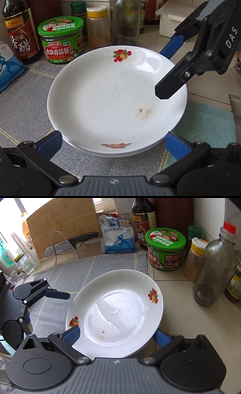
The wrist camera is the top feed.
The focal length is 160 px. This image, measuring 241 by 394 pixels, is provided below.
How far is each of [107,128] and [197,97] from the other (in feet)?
0.569

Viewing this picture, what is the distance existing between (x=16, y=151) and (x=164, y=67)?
212mm

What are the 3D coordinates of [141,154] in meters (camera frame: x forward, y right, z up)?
(0.193, 0.027, -0.071)

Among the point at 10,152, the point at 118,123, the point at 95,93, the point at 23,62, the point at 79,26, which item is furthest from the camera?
the point at 23,62

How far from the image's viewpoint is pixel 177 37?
0.220 m

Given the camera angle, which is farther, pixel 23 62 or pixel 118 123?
pixel 23 62

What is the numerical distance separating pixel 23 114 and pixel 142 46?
0.311 meters

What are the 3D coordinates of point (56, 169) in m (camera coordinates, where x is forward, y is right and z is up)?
(0.067, -0.030, -0.034)

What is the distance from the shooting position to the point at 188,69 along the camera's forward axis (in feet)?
0.416

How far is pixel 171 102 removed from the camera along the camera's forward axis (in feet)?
0.630

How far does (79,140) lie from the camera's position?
16.2 cm

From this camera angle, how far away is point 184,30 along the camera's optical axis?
20.3 centimetres

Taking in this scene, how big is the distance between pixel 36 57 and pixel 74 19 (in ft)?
0.418

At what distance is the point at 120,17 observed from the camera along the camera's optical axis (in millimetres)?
314

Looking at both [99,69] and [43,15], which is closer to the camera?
[99,69]

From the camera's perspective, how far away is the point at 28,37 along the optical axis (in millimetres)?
295

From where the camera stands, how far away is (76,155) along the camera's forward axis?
7.50 inches

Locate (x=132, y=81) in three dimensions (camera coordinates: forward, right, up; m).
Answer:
(0.250, 0.019, 0.026)

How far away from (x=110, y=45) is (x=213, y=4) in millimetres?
281

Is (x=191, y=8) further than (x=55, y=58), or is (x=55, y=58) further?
(x=191, y=8)

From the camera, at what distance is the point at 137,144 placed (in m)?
0.154

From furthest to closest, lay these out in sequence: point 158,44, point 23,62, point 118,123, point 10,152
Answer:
point 158,44
point 23,62
point 118,123
point 10,152

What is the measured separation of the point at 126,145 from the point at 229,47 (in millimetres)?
132
